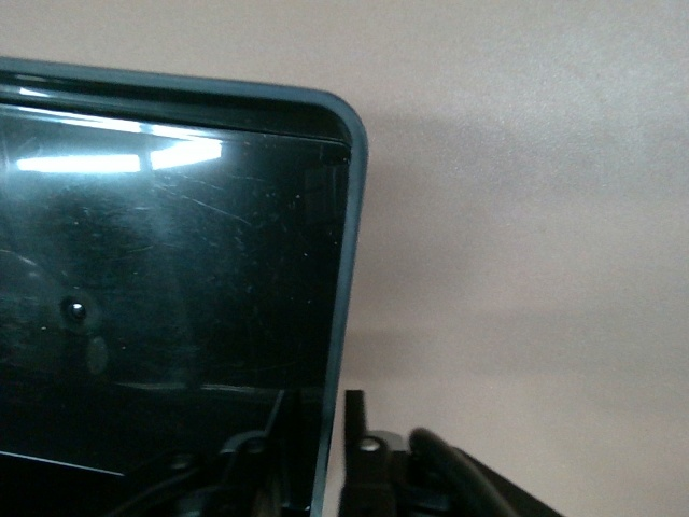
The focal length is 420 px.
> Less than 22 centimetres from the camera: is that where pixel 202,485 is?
Yes
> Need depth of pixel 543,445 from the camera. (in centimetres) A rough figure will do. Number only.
23
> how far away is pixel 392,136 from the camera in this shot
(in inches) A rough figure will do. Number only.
8
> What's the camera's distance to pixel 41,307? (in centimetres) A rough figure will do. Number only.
22
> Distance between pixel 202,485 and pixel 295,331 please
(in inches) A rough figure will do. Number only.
4
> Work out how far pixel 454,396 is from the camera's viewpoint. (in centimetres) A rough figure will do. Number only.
23
